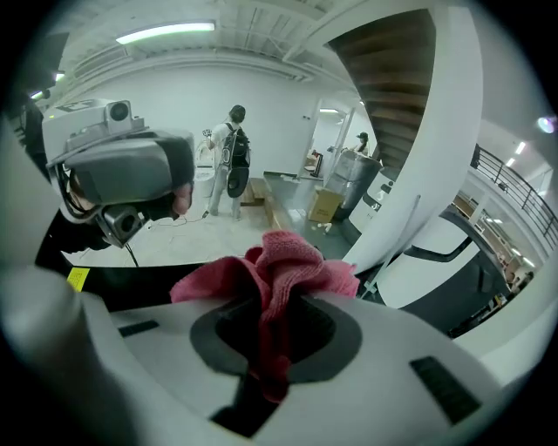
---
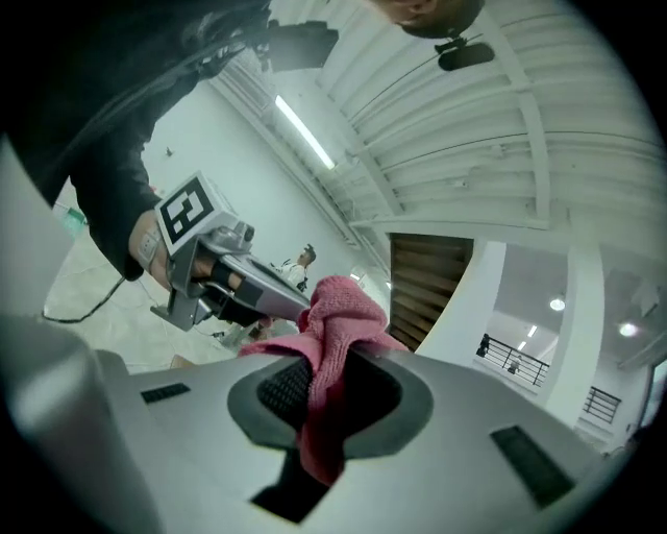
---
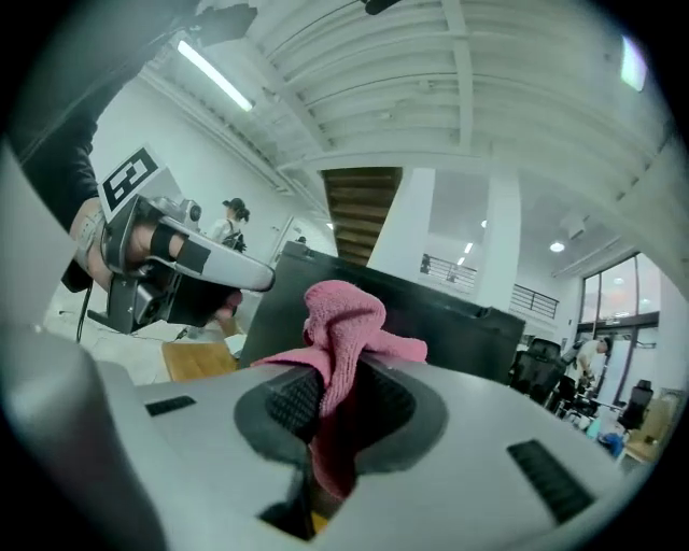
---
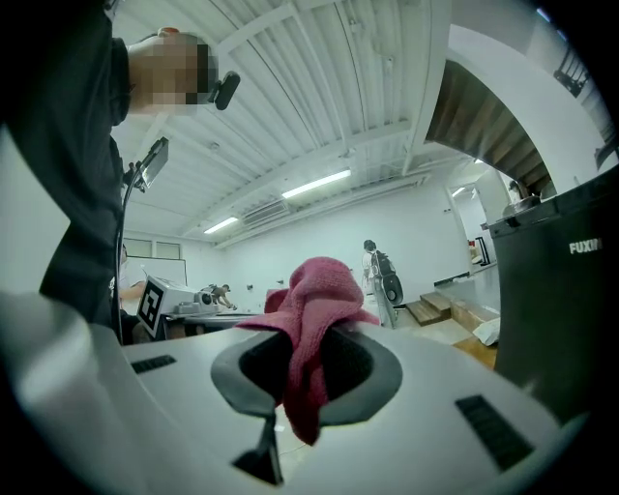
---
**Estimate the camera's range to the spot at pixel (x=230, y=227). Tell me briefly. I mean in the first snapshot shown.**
It's 6.4 ft away.

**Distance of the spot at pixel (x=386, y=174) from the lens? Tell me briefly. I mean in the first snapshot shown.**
Estimated at 3.9 ft.

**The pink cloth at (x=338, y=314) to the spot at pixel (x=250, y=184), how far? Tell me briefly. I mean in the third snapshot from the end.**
It comes to 11.0 ft.

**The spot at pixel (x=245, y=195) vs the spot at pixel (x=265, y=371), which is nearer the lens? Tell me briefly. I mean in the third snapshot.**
The spot at pixel (x=265, y=371) is closer.

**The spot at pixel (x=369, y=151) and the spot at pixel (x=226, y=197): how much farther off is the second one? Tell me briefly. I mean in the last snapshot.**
1.8 ft, approximately.

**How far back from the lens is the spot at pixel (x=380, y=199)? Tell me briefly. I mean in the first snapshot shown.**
Estimated at 4.2 ft.

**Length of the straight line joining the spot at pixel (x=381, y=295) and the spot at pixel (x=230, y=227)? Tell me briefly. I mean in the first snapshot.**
Straight line: 6.6 ft.

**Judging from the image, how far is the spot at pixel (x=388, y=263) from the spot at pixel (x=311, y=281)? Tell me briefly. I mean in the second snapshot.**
My estimate is 6.0 ft.

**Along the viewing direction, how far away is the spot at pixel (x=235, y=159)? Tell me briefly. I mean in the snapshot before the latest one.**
The depth is 7.6 ft.

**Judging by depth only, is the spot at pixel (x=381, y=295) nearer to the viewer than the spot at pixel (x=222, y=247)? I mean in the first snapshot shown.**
yes

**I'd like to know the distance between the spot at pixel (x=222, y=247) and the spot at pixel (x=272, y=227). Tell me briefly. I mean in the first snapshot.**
Roughly 2.6 ft in a straight line.

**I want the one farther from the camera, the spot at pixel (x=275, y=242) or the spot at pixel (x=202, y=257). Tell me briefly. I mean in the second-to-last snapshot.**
Farther: the spot at pixel (x=275, y=242)

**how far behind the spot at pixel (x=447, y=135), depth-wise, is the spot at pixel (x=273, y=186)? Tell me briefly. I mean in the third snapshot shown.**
Roughly 6.4 ft.

